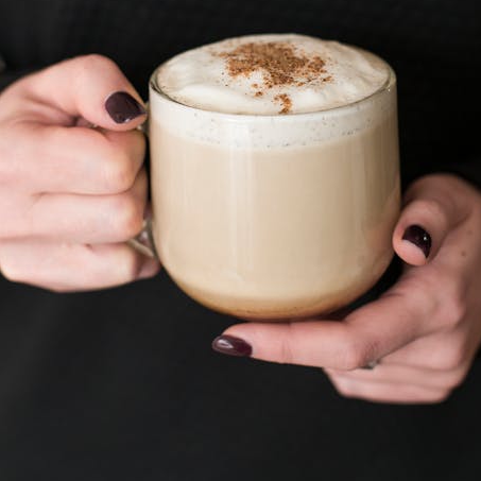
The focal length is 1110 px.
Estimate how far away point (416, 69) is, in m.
0.53
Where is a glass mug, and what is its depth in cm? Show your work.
Position in the image: (275, 203)
Edges: (152, 205), (398, 201)
Size in the image = sqrt((398 - 152)**2 + (205 - 201)**2) = 246 px
Actual size ~ 9.0 cm
Distance from the camera = focal length * actual size / size in the image = 1110 * 9.0 / 246 = 40.6 cm
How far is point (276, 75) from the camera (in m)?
0.40
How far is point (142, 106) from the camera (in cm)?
42.0
